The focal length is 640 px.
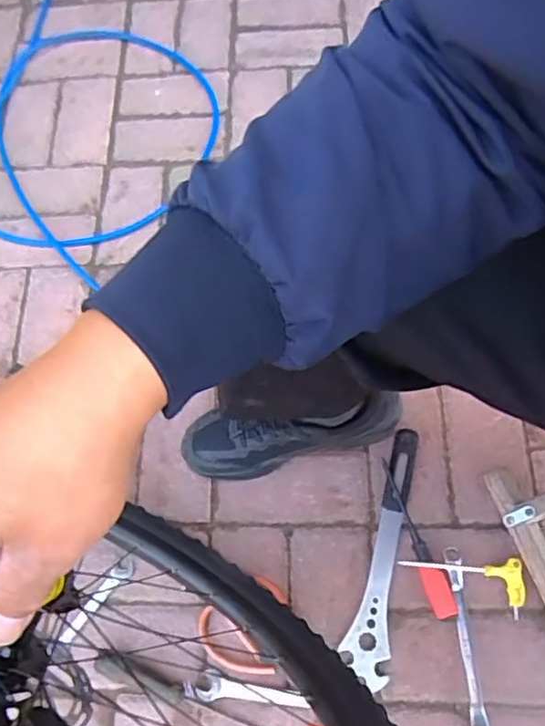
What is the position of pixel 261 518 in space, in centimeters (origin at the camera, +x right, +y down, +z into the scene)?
(-1.7, 20.3, 80.4)

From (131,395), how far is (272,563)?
57.7 cm

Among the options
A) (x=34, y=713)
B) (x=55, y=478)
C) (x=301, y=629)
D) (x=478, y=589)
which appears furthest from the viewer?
(x=478, y=589)

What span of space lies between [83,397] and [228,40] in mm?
1094

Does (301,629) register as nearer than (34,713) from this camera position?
No

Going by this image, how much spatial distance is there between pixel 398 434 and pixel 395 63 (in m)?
0.60

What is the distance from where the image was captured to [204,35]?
3.922ft

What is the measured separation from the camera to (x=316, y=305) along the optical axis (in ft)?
0.91

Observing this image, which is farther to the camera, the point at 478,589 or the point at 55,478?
the point at 478,589

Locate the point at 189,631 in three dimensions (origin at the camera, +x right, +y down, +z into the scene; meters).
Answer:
(-0.103, 0.330, 0.748)

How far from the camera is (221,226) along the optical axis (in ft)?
0.89

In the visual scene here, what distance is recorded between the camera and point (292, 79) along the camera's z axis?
1.16 m

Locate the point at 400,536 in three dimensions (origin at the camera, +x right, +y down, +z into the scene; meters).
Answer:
(0.153, 0.216, 0.775)

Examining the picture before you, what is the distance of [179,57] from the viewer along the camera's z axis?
117.9cm

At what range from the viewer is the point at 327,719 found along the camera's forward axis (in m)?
0.54

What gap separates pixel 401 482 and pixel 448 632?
7.18 inches

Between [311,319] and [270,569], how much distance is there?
56.4 cm

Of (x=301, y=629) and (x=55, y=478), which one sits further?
(x=301, y=629)

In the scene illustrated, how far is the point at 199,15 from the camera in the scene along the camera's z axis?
1224 mm

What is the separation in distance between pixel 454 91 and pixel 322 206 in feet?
0.25

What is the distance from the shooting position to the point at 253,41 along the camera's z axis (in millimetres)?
1188

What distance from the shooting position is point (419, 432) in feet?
2.74

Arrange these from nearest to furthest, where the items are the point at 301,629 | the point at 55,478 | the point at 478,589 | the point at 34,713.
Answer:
the point at 55,478
the point at 34,713
the point at 301,629
the point at 478,589
